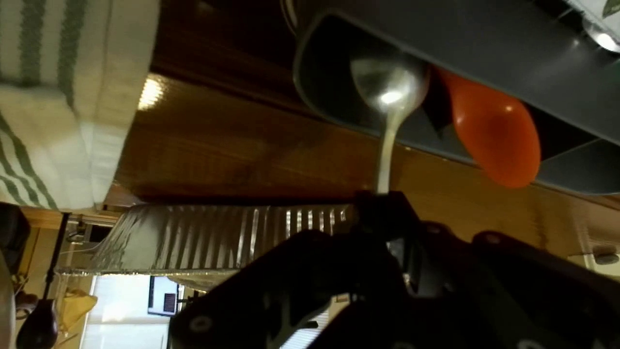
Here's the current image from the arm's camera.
[INFO] the orange spoon at x=499, y=128 distance to camera: 16.8 cm.
[INFO] the spot at pixel x=592, y=60–the spot at pixel x=511, y=310 distance: 24.0 cm.
[INFO] distance from camera to the spot at pixel x=476, y=49: 15.0 cm.
[INFO] the spot at pixel x=221, y=154 depth (from camera): 23.6 cm.
[INFO] farther from lens, the spot at pixel x=394, y=28 or the spot at pixel x=87, y=262: The spot at pixel x=87, y=262.
[INFO] the spot at pixel x=592, y=60 behind the spot at pixel x=511, y=310 (depth): 16.0 cm.
